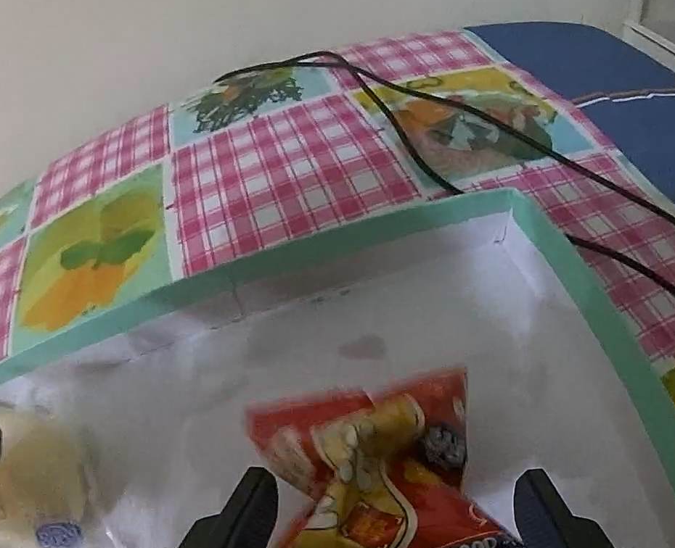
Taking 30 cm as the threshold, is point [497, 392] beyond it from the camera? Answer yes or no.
No.
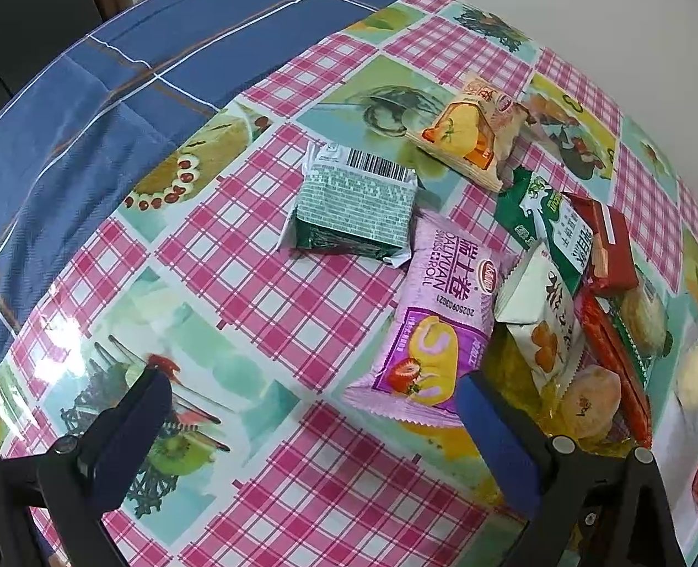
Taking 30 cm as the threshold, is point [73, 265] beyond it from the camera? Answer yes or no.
No.
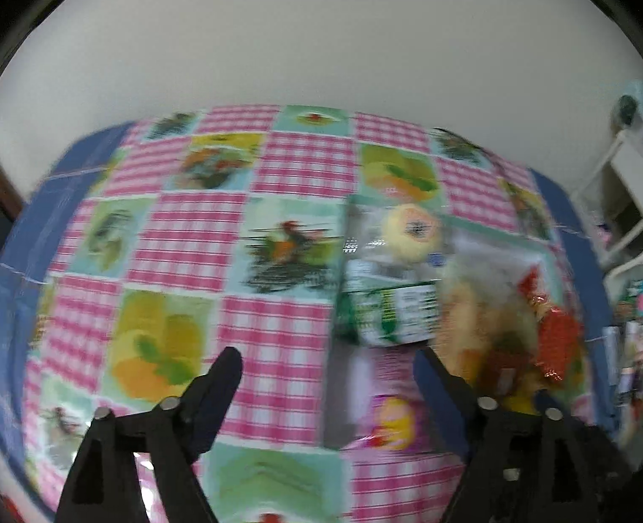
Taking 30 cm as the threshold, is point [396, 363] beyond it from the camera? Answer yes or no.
No.
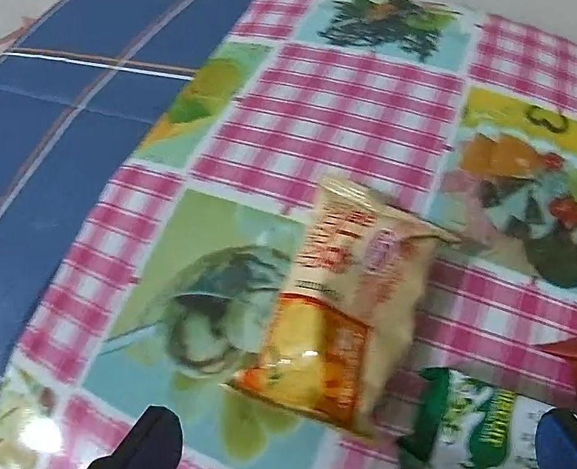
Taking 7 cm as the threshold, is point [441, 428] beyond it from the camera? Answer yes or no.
Yes.
